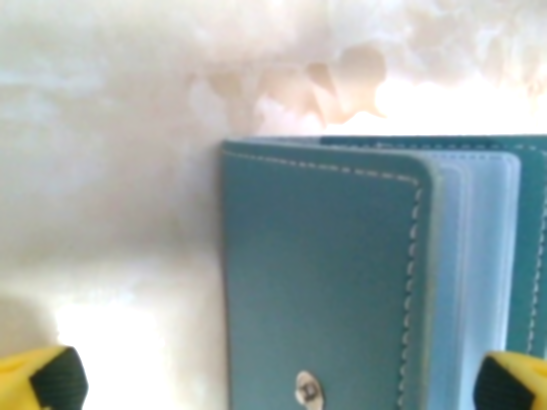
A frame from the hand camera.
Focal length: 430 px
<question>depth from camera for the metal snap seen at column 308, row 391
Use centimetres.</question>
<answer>9.7 centimeters</answer>
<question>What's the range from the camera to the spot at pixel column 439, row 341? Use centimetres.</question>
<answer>7.6 centimeters</answer>
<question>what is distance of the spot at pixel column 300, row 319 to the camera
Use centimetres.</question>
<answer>9.7 centimeters</answer>
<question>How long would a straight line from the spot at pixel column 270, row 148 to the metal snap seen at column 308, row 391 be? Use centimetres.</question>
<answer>5.7 centimeters</answer>
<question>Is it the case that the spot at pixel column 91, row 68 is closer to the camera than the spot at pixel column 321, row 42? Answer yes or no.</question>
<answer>Yes</answer>
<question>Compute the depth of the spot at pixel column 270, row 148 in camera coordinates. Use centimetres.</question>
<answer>9.8 centimeters</answer>
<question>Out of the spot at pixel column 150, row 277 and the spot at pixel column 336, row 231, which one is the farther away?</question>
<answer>The spot at pixel column 150, row 277</answer>
